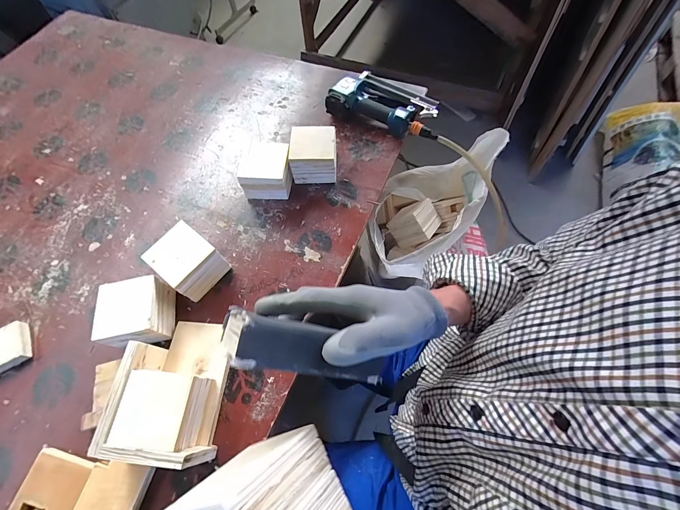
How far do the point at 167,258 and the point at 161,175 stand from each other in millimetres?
272

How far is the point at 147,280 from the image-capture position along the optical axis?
50.5 cm

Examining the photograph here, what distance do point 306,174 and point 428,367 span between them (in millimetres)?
431

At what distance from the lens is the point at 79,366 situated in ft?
1.736

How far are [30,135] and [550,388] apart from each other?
110.3 centimetres

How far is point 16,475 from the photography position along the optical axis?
1.516 ft

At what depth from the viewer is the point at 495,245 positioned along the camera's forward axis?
138.0 centimetres

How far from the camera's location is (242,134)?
2.402 ft

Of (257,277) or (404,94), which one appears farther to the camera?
(404,94)

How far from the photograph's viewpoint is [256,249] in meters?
0.609

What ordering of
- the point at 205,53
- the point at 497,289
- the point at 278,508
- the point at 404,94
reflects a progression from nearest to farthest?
1. the point at 278,508
2. the point at 497,289
3. the point at 404,94
4. the point at 205,53

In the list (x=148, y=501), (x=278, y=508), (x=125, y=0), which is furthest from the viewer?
(x=125, y=0)

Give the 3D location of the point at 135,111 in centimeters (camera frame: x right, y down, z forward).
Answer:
(-50.5, -35.3, 77.6)

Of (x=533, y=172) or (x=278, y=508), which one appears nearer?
(x=278, y=508)

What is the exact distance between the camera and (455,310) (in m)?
0.324

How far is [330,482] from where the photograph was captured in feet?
0.802

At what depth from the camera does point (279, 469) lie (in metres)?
0.221

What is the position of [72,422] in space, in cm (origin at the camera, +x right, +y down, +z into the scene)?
(-41.9, 26.2, 49.1)

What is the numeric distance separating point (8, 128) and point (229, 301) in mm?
746

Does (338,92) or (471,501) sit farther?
(338,92)

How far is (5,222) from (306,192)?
24.72 inches

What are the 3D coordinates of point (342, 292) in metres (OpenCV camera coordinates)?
(0.002, 0.036, 0.298)

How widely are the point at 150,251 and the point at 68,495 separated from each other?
351mm
